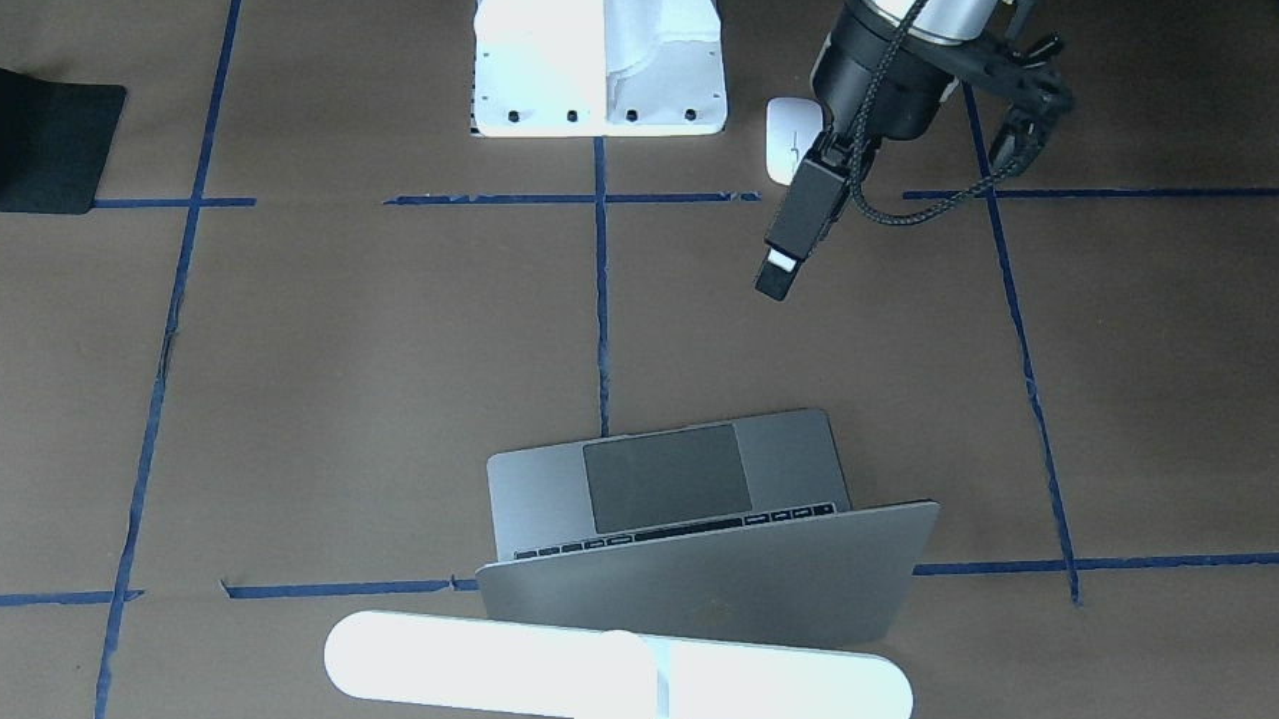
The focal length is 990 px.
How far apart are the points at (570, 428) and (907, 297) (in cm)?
35.5
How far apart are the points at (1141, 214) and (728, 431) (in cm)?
50.6
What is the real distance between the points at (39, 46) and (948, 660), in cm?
110.8
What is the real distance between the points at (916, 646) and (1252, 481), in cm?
35.8
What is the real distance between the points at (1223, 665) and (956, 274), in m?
0.42
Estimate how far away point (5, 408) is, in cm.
87.6
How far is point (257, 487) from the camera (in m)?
0.85
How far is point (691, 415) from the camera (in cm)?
90.2
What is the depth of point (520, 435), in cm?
88.6
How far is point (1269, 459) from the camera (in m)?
0.91
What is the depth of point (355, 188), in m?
0.99
